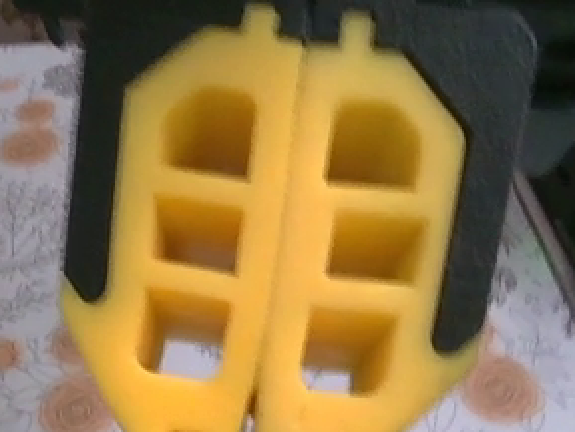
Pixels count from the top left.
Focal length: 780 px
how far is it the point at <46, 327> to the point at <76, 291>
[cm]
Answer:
32
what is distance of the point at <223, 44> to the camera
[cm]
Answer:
9
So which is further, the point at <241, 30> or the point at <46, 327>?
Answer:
point at <46, 327>
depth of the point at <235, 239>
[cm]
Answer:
10
